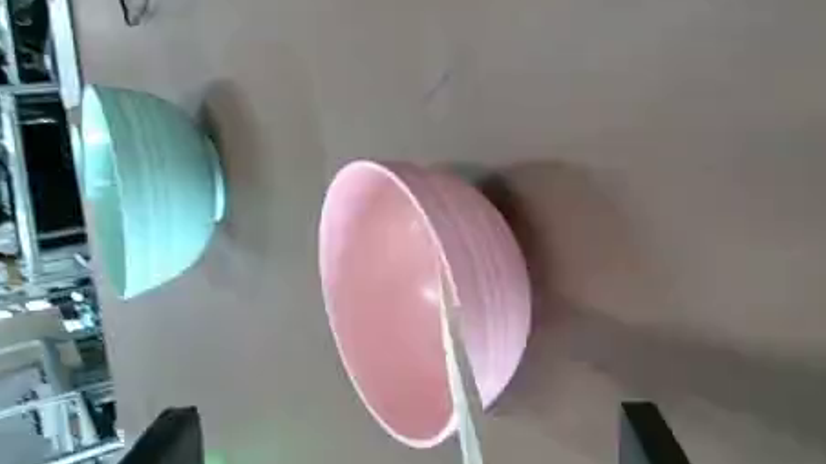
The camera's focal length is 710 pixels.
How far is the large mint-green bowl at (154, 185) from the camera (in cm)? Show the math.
True size: about 16.8 cm
Edges: (135, 92), (172, 278)
Size in the image = sqrt((172 - 135)^2 + (278 - 92)^2) = 190 px
Depth = focal length * true size / size in the image = 710 * 16.8 / 190 = 62.8 cm
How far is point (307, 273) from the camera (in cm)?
51.8
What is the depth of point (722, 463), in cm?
23.0
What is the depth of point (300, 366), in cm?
56.1
